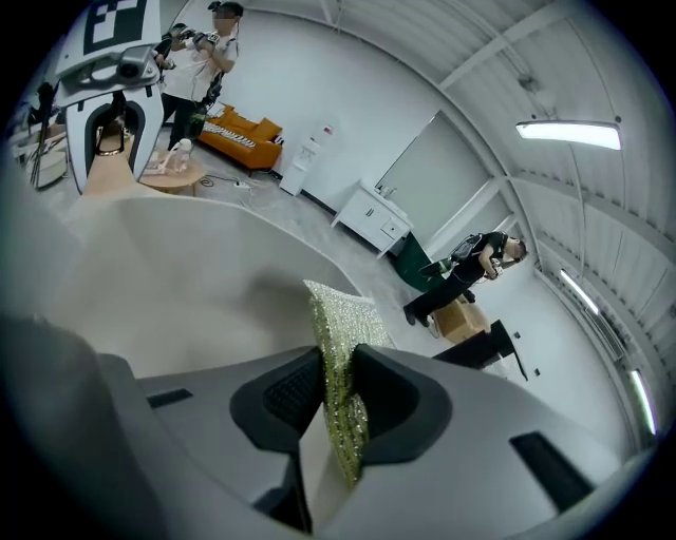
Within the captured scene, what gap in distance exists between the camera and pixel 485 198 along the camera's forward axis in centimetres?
225.2

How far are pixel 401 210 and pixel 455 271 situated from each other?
1581 millimetres

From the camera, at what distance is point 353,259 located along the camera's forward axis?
213.3 centimetres

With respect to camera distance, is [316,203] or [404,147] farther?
[316,203]

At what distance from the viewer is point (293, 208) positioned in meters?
2.123

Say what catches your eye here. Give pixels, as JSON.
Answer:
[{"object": "scrubber", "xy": [339, 364]}]

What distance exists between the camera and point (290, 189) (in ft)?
7.657

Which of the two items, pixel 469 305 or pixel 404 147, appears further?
pixel 469 305

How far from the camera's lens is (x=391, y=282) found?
2390 millimetres

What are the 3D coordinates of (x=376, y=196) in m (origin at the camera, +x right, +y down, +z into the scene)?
(0.491, -1.047, 2.185)

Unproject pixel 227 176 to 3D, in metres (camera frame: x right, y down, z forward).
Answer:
(-1.503, -1.204, 1.657)

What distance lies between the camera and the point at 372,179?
7.937 feet

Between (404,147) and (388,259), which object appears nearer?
(404,147)

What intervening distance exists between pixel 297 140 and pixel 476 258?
9.814 ft

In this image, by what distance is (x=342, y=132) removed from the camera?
2.025 meters

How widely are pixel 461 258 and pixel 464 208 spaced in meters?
1.807

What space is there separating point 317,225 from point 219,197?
1270 millimetres

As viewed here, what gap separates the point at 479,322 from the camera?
2.180 metres
